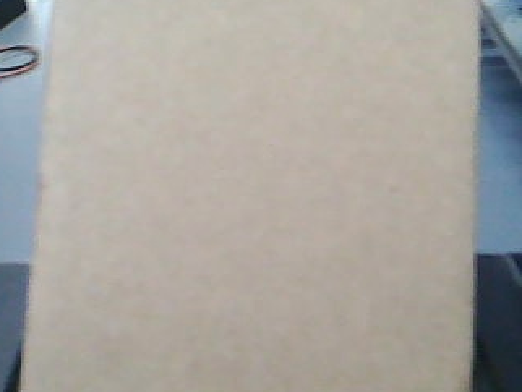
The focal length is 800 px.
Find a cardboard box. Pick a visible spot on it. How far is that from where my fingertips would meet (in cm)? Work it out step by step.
Where the fingertips would meet: at (235, 290), depth ≈ 12.0 cm
Cardboard box: at (261, 54), depth ≈ 8.1 cm
Forward = object depth - fingertip depth = 8.1 - 12.0 = -3.9 cm
Right of the fingertips ≈ 0.3 cm
Down from the fingertips ≈ -3.4 cm
Straight-line distance = √(forward² + right² + down²) = √((-3.9)² + 0.3² + (-3.4)²) = 5.2 cm
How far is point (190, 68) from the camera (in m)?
0.08
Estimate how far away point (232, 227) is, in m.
0.08
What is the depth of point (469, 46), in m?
0.08
